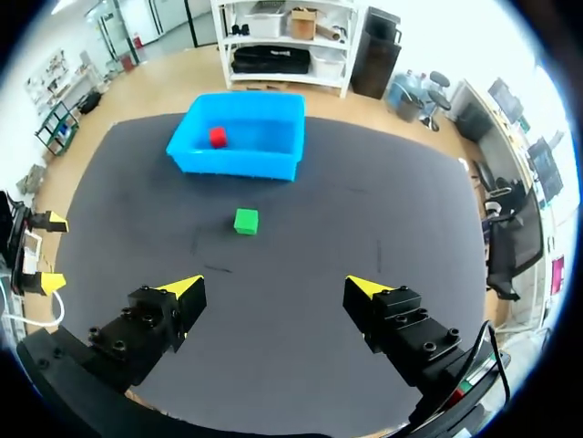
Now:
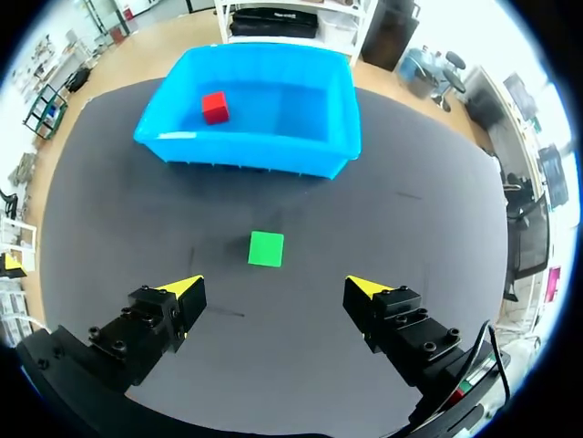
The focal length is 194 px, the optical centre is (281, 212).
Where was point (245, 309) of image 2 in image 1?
[232, 267]
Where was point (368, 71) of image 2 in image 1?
[358, 101]
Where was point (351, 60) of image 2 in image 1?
[341, 92]
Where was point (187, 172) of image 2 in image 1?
[199, 179]
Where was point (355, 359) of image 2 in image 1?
[320, 318]
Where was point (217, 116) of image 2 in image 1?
[219, 143]
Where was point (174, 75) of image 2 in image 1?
[191, 113]
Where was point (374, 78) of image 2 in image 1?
[363, 107]
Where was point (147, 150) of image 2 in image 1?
[171, 161]
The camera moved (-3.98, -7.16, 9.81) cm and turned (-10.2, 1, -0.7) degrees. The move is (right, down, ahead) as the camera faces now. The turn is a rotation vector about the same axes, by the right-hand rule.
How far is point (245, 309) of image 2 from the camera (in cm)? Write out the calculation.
Match in image 1: (232, 267)
Lens distortion: too large to triangulate
Depth by eye ≈ 18.4 cm
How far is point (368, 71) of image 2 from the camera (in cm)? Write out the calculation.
Match in image 1: (358, 101)
Lens distortion: too large to triangulate
Depth by eye ≈ 120.9 cm
